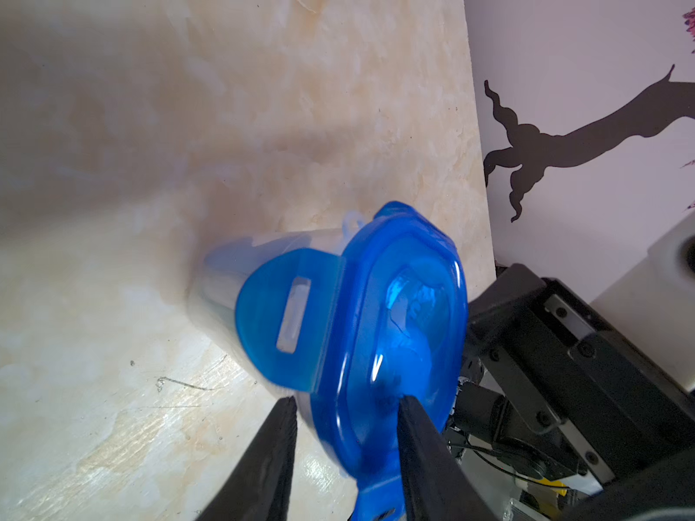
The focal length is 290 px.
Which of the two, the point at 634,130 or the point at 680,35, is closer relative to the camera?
the point at 680,35

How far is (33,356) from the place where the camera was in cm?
13.9

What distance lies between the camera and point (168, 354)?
0.591 feet

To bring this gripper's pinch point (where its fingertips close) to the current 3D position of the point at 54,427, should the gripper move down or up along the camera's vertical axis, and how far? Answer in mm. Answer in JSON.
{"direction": "down", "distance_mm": 31}

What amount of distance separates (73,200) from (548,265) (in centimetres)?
71.2

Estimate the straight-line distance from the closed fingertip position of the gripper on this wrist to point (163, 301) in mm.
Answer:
138

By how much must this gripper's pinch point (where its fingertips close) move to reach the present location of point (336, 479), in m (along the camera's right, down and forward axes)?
(-0.009, 0.156, 0.198)

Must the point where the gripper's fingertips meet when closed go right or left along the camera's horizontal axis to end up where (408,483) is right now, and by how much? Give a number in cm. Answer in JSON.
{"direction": "right", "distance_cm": 1.8}

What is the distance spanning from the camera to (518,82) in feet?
1.65

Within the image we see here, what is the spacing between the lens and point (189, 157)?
0.590 ft

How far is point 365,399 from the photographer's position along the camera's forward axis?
9.4 cm

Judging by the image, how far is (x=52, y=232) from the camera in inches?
5.49

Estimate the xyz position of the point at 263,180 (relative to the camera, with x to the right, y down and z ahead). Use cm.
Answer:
(-6.3, -5.7, 21.7)

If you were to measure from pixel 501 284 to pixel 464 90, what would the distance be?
38.4cm

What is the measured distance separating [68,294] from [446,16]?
1.642 feet

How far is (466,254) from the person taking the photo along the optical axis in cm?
48.3

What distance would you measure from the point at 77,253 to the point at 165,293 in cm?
4.6

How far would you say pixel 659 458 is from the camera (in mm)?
136

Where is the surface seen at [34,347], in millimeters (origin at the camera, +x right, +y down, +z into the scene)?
(-150, 39, 138)

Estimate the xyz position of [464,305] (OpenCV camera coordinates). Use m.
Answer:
(0.054, 0.019, 0.135)

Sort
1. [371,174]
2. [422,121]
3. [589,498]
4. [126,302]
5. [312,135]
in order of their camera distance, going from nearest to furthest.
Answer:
[589,498]
[126,302]
[312,135]
[371,174]
[422,121]

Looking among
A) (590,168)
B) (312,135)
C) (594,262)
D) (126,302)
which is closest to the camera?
(126,302)

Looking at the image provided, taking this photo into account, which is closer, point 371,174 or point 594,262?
point 371,174

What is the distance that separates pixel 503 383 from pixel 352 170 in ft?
0.67

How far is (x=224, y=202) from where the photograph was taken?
19.7cm

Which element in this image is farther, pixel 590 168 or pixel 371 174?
pixel 590 168

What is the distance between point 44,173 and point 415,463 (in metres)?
0.19
